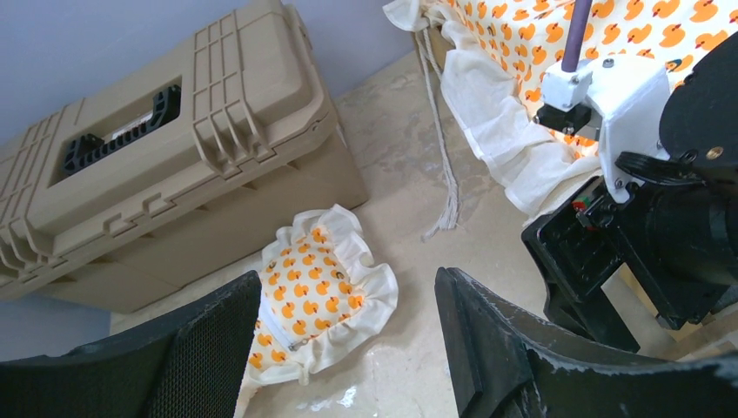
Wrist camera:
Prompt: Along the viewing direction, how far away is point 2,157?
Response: Around 469 mm

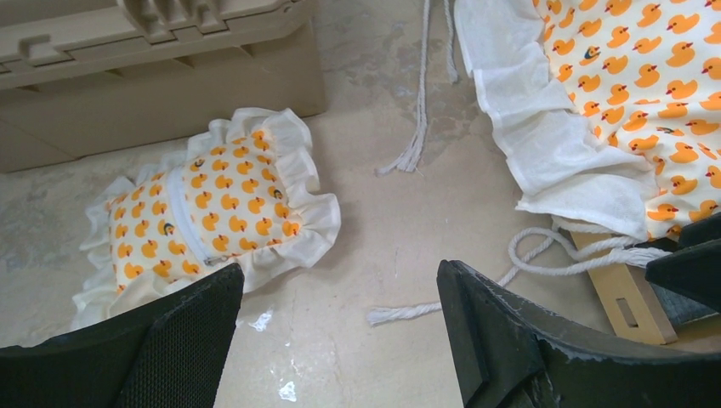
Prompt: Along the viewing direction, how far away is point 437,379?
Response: Around 330 mm

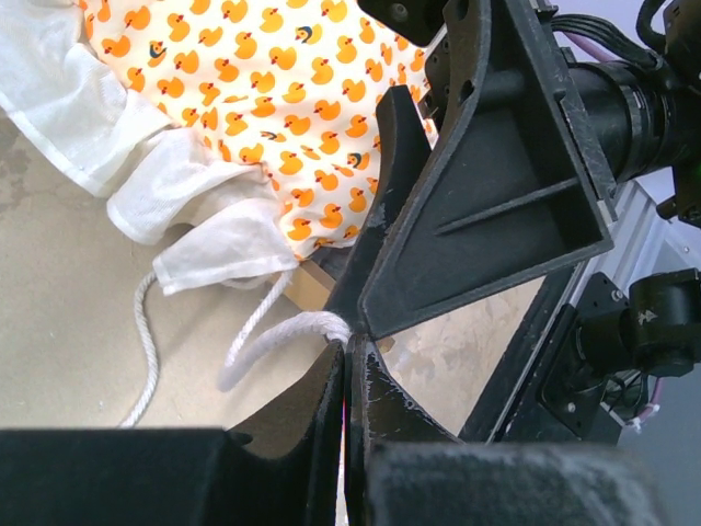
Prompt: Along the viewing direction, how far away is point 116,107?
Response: Around 289 mm

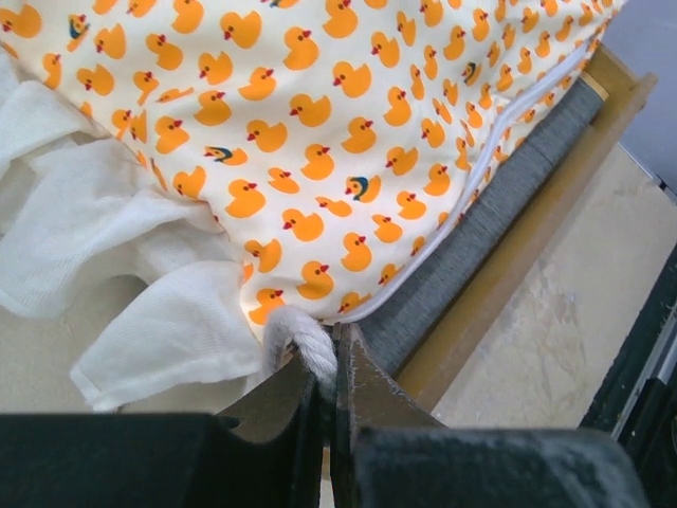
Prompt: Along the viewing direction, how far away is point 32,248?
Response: Around 176 mm

